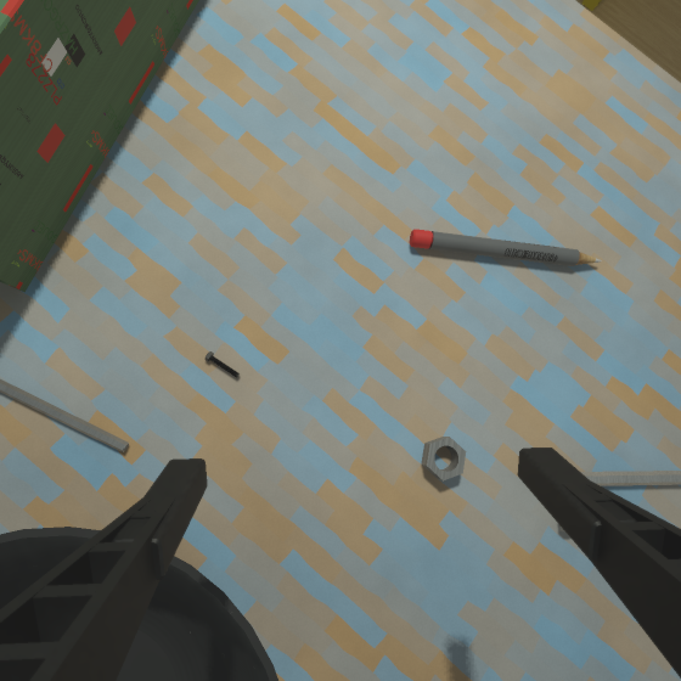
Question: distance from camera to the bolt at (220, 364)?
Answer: It's 229mm away.

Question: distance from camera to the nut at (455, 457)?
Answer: It's 231mm away.

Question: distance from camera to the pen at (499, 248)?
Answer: It's 253mm away.

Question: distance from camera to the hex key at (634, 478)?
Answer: It's 239mm away.

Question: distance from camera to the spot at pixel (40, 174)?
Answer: It's 206mm away.

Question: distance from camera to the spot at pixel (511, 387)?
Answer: It's 248mm away.

